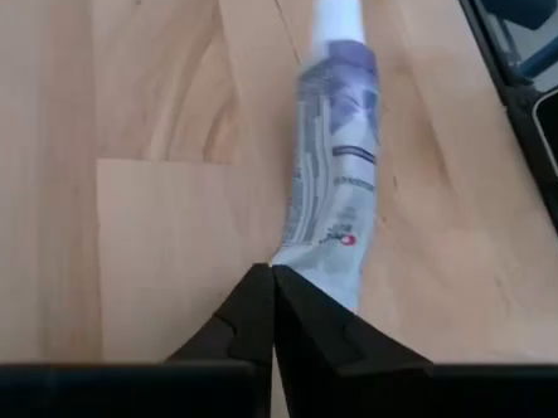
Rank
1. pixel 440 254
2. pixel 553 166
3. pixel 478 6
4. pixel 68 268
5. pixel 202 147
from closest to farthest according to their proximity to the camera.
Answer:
1. pixel 68 268
2. pixel 202 147
3. pixel 440 254
4. pixel 553 166
5. pixel 478 6

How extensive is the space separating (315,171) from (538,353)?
0.366ft

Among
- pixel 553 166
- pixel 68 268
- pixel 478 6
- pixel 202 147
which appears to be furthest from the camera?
pixel 478 6

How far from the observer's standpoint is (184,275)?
0.347 feet

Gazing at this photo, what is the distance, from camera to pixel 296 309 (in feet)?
0.258

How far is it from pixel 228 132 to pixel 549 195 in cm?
15.6

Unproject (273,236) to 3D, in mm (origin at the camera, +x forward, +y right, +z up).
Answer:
(124, -2, -8)

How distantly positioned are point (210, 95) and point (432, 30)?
0.449 ft

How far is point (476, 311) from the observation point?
153mm

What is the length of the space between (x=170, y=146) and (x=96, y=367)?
91 mm

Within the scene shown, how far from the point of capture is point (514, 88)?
0.732 feet

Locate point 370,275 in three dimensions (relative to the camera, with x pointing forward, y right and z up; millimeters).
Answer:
(136, 29, -21)

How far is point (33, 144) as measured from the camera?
99 mm

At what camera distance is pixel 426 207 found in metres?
0.161

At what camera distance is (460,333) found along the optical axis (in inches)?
5.72

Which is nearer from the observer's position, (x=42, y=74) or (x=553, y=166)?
(x=42, y=74)

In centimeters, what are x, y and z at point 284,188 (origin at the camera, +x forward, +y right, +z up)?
(13.2, 0.1, 0.7)

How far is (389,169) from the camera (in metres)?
0.159

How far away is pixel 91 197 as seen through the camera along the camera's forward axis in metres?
0.101

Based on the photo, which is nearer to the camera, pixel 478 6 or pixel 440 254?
pixel 440 254

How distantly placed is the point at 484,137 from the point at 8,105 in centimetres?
19.1

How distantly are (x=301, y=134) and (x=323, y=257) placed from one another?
40mm
